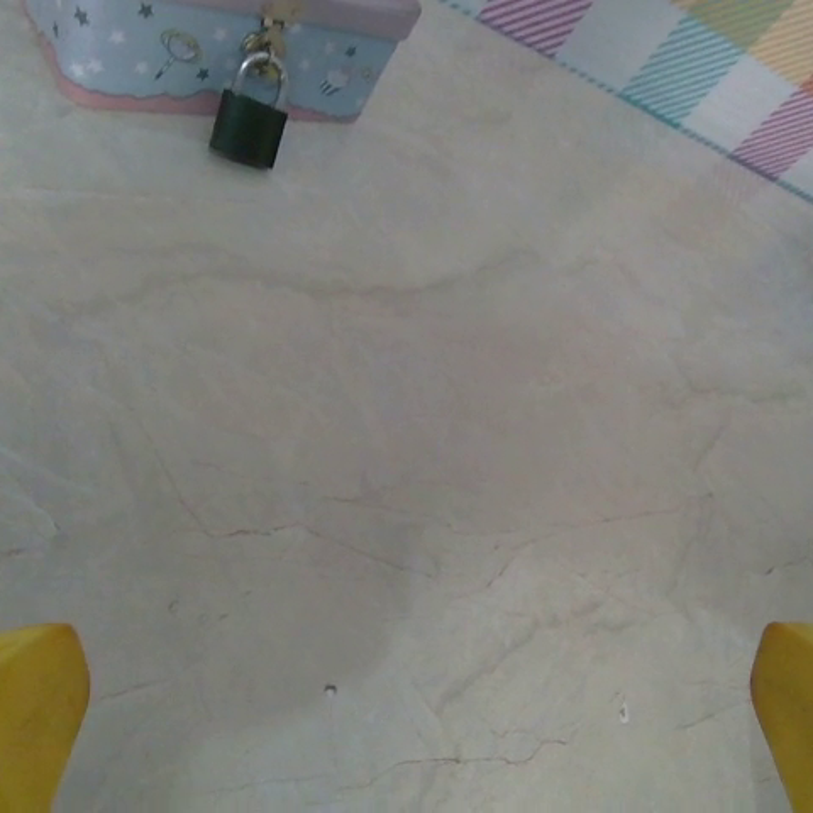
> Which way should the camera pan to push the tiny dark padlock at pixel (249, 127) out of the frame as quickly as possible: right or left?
Right
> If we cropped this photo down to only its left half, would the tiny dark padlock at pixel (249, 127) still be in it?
Yes
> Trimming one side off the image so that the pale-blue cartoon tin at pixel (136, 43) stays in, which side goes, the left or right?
Right
